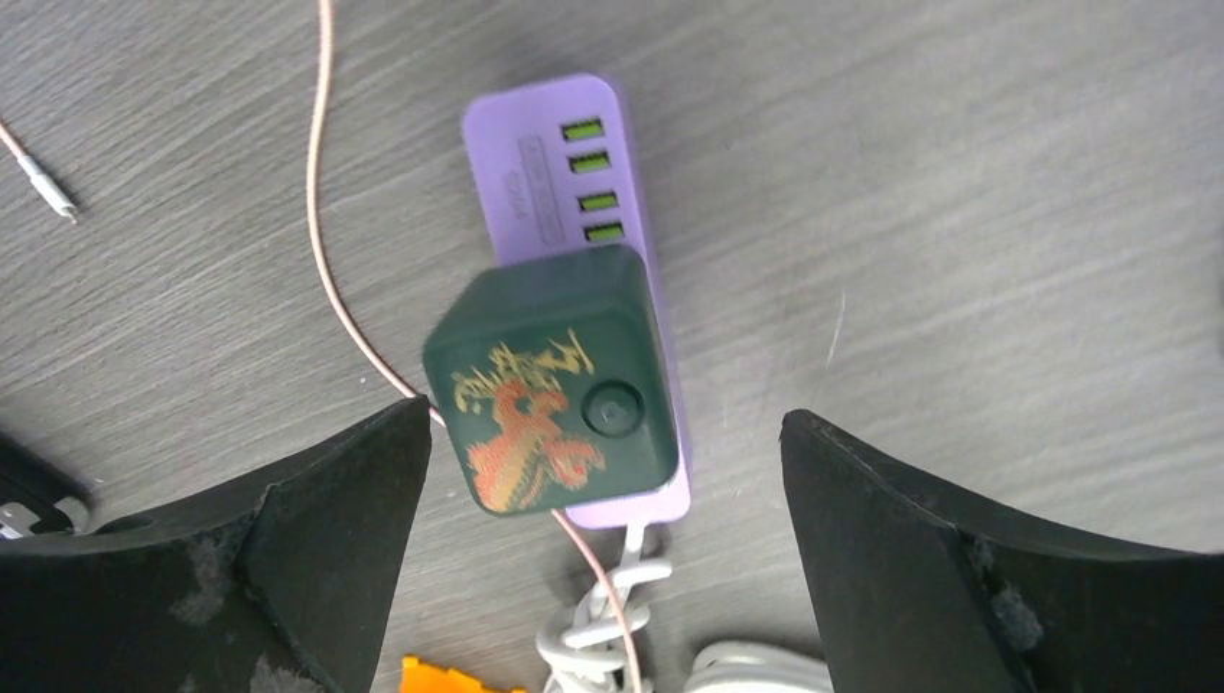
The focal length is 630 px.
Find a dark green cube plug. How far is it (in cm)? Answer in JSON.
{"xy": [541, 360], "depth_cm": 14.9}
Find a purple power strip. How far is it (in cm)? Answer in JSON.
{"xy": [520, 152], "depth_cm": 18.9}
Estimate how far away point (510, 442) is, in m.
0.157
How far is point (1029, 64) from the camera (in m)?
0.194
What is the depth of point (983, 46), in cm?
19.4
